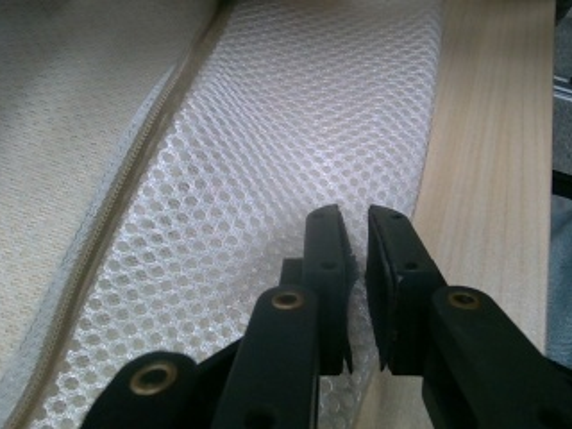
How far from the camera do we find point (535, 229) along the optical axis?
12.1 cm

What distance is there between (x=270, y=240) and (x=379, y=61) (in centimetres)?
7.7

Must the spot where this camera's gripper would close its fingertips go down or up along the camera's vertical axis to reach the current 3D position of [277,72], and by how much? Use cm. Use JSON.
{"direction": "up", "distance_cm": 5.5}

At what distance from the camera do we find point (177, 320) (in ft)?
0.304

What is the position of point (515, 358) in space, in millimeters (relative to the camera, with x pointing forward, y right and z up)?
(51, 32, -20)

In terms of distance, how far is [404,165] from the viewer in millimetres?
108

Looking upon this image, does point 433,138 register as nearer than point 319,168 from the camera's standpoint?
No

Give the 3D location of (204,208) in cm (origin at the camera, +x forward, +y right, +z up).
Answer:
(10.2, -2.1, 0.2)

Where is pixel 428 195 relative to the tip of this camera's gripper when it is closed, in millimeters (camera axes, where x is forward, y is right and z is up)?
(12, 27, 13)

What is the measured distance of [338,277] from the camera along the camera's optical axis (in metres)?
0.073

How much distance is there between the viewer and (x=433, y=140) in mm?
135

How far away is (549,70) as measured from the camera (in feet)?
0.503

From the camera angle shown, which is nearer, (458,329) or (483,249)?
(458,329)

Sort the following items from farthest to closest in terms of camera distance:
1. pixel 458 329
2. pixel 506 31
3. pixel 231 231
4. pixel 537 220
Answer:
pixel 506 31 > pixel 537 220 > pixel 231 231 > pixel 458 329

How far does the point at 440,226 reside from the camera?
0.394 feet

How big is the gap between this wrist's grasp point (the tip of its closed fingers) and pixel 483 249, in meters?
0.044

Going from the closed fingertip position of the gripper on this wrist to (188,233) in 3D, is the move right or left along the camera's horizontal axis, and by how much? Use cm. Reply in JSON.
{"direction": "left", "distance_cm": 4.4}

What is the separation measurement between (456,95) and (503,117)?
19mm

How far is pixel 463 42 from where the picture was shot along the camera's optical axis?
15.8 centimetres

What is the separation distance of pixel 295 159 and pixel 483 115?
3.20 inches

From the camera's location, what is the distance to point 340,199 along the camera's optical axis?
0.103 meters

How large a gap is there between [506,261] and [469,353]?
7.6cm

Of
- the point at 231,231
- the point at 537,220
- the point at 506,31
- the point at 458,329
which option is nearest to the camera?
the point at 458,329

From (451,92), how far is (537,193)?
0.050 meters

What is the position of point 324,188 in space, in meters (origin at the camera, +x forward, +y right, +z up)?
(0.105, 0.011, 0.007)

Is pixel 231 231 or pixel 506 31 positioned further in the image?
pixel 506 31
